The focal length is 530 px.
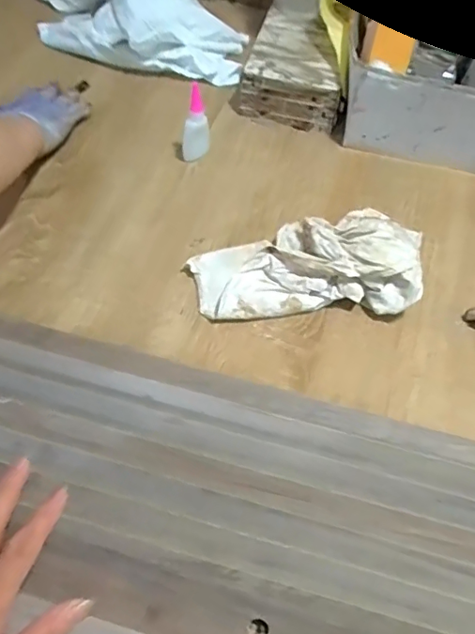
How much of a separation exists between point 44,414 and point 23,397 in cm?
2.5

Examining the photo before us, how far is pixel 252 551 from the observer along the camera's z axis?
0.368 m

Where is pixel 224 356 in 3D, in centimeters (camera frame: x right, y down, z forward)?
(-1.2, 3.9, 52.7)

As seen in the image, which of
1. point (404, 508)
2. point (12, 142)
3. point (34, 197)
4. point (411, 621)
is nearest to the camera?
point (411, 621)

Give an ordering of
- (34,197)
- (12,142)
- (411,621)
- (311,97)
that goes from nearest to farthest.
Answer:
(411,621) < (12,142) < (34,197) < (311,97)

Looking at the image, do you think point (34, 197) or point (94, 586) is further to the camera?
point (34, 197)

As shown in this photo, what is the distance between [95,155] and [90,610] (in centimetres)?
52.3

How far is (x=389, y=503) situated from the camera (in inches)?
15.86

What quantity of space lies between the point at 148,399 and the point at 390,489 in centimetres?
20.3

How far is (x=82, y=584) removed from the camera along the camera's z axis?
0.373 m

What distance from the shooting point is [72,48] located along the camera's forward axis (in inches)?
31.07

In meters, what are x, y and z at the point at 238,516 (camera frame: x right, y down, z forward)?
(0.001, 0.144, 0.384)

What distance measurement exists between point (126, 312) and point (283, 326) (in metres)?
0.163

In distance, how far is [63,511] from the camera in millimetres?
379

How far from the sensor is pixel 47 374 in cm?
44.3

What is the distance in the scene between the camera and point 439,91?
62.7cm

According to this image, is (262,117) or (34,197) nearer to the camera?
(34,197)

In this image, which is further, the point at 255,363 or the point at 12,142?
the point at 12,142

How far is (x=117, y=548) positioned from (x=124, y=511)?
0.025m

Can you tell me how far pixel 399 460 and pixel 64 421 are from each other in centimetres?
26.7

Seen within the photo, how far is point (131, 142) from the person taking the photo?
0.704m

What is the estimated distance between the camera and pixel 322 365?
525mm

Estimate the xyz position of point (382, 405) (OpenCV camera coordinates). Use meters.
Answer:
(0.136, 0.083, 0.498)
